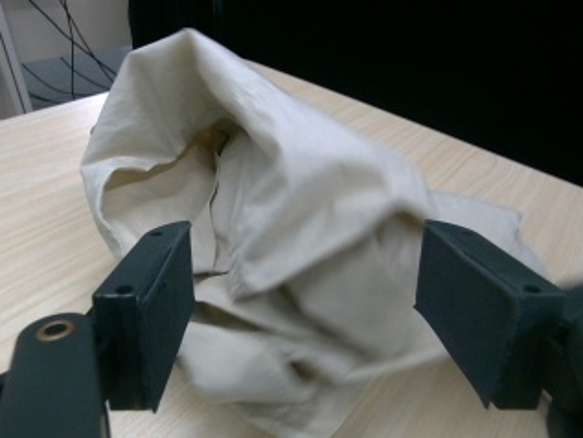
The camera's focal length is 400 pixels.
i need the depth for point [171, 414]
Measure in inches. 6.9 in
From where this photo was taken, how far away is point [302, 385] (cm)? 14.8 cm
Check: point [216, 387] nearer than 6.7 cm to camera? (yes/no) no
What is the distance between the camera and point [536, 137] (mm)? 901 mm
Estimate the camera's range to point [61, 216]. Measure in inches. 10.4 in
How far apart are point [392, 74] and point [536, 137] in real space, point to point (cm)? 36.1 cm
